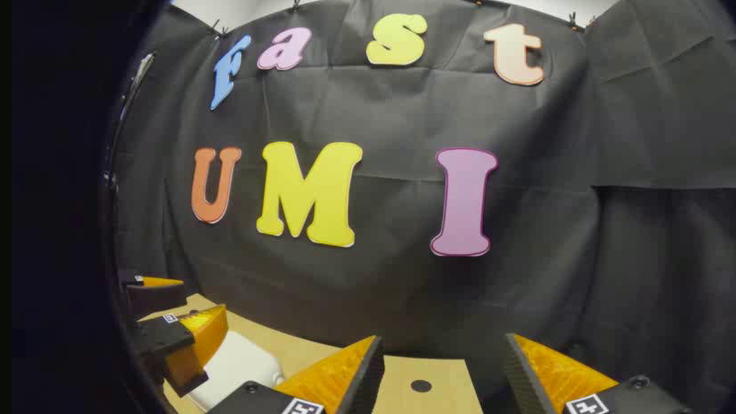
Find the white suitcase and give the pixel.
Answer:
[232, 368]

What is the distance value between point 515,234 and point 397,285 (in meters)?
0.378

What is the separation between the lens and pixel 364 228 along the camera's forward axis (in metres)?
0.820

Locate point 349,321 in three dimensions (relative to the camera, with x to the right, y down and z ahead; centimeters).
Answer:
(-7.0, 38.8, 83.5)

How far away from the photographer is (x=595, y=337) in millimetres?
631

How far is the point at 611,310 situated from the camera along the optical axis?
23.76 inches

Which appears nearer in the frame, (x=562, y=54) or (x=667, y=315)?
(x=667, y=315)

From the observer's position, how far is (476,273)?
766 millimetres

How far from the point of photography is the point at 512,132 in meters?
0.748

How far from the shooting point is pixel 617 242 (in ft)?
2.110

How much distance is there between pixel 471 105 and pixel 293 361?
3.289 feet

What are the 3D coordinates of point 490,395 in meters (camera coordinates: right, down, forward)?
(0.375, 0.725, 0.739)

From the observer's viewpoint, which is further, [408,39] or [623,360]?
[408,39]

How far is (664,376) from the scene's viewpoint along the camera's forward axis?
0.327 m

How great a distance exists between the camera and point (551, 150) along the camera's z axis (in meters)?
0.756

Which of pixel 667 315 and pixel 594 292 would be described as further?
pixel 594 292

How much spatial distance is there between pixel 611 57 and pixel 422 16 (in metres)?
0.682

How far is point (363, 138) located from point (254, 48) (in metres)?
0.717
